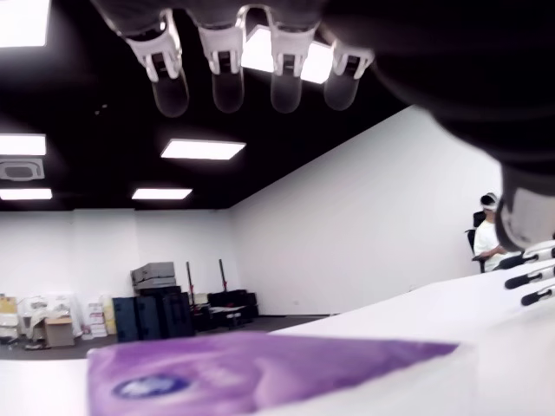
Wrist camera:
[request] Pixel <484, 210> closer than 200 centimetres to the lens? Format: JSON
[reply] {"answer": false}
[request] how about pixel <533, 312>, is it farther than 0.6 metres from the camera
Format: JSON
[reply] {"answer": false}
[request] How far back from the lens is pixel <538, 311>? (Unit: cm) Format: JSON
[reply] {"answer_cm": 27.5}
